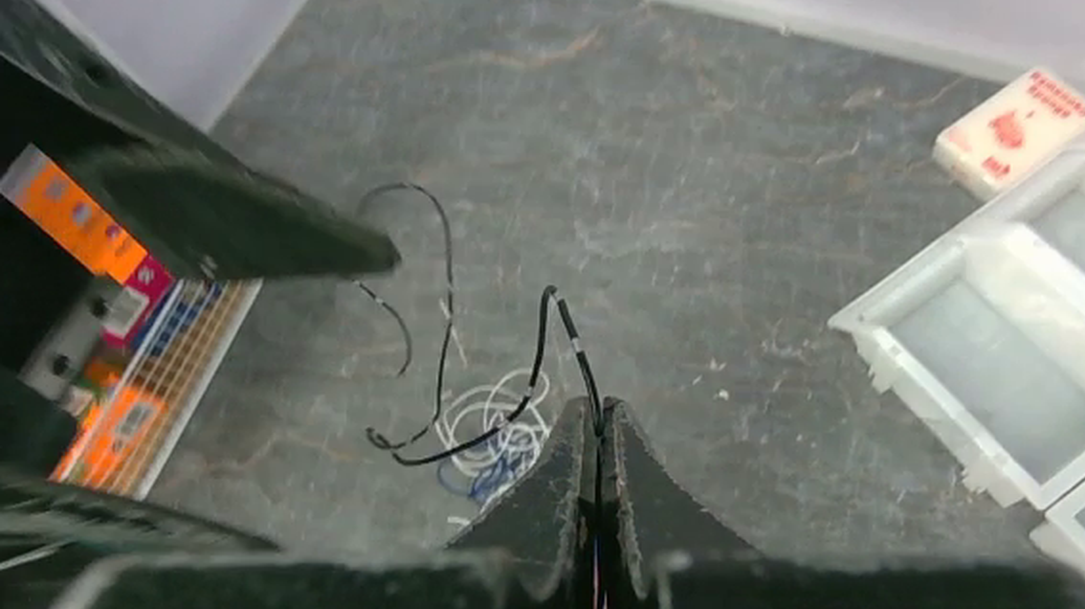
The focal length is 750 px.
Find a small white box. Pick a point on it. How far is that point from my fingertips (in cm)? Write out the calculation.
Where the fingertips would meet: pixel (597, 418), depth ≈ 14.9 cm
Small white box: pixel (1018, 129), depth ≈ 58.2 cm
Ahead = object depth − fingertip depth = 58.2 − 14.9 = 43.3 cm
Right of the fingertips ≈ 32.4 cm
Down from the fingertips ≈ -17.3 cm
Distance = √(ahead² + right² + down²) = √(43.3² + 32.4² + (-17.3)²) = 56.8 cm
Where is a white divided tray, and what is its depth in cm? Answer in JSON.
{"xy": [1061, 320], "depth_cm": 49.5}
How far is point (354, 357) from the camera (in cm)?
64.0
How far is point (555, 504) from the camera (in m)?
0.094
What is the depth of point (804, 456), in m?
0.541
